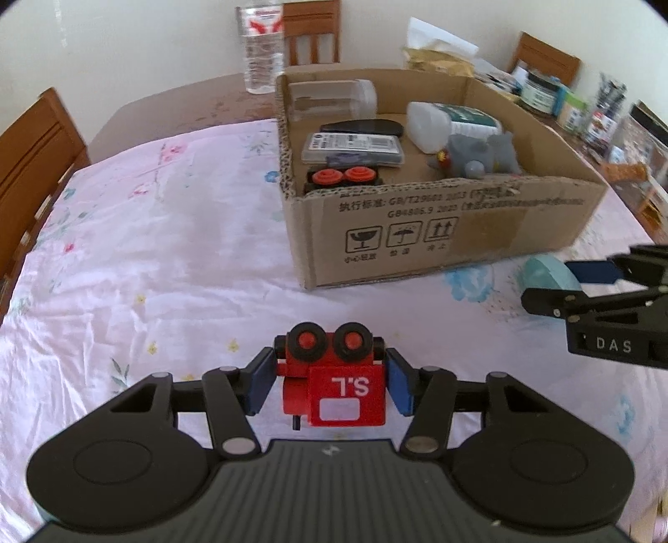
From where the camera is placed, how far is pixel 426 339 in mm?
179

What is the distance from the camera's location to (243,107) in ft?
1.276

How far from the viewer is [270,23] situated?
0.327 m

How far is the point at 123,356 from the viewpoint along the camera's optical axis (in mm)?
163

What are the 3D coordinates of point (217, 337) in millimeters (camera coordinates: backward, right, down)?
(-177, -68, 34)

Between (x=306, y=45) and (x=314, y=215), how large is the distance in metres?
1.161

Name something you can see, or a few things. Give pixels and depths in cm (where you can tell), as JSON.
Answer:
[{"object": "cardboard box", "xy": [439, 233], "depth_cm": 17.5}, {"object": "white bottle", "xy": [451, 121], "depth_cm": 23.4}, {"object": "flowered tablecloth", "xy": [146, 250], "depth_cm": 21.5}, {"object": "black case", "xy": [372, 127], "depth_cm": 28.4}, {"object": "grey toy", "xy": [479, 152], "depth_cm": 20.3}, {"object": "clear jar", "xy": [334, 97]}]

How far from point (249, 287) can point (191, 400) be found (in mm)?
115

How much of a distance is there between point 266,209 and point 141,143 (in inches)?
10.64

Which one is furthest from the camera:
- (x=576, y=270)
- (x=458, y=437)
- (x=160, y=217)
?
(x=160, y=217)

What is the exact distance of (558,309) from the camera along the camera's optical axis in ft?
0.482

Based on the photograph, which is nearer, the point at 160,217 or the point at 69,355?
the point at 69,355

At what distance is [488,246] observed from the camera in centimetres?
19.4

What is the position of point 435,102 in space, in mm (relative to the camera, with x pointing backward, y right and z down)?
(-334, 134, -228)

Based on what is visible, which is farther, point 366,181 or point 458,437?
point 366,181

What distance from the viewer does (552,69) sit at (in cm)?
83.2

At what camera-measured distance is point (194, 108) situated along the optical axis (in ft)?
1.319

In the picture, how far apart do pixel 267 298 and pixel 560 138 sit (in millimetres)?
287
